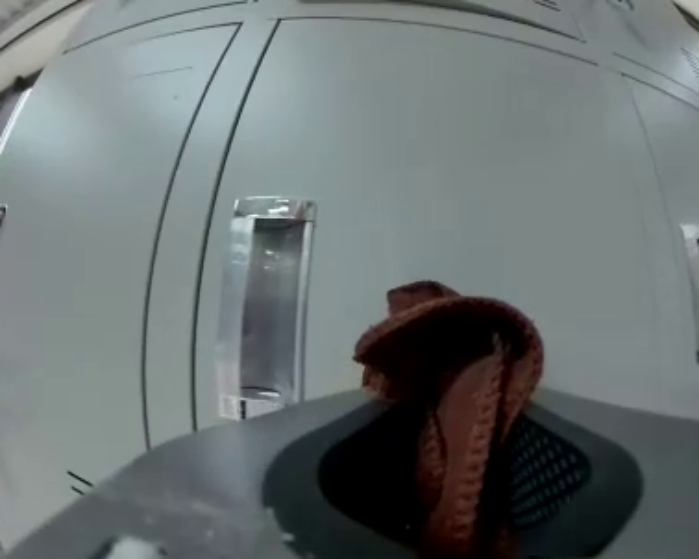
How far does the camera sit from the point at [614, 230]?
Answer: About 116 mm.
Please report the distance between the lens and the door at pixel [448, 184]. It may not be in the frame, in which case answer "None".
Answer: About 132 mm.
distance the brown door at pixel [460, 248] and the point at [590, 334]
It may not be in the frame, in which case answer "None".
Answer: None
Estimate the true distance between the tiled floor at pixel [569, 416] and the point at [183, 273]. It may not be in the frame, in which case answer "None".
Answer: None
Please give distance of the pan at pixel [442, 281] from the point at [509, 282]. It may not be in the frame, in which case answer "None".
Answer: None
